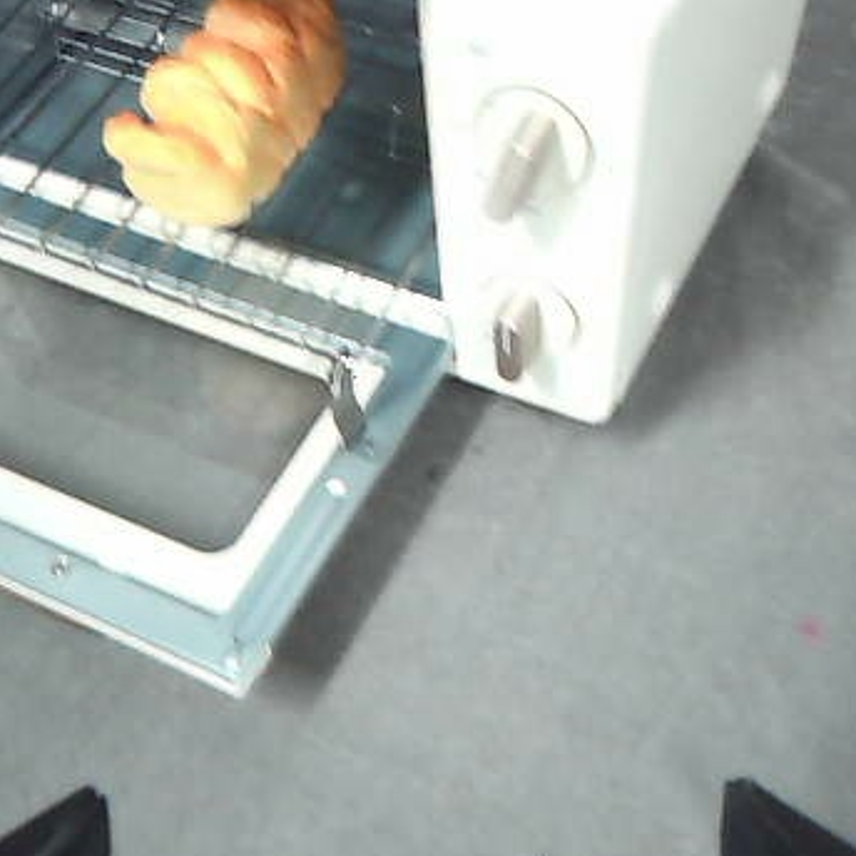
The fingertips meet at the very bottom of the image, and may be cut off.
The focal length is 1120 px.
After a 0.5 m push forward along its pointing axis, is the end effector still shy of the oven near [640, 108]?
nope
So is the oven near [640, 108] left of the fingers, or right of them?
Easy: right.
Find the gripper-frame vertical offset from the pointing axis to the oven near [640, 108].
You'd move 0.074 m up.
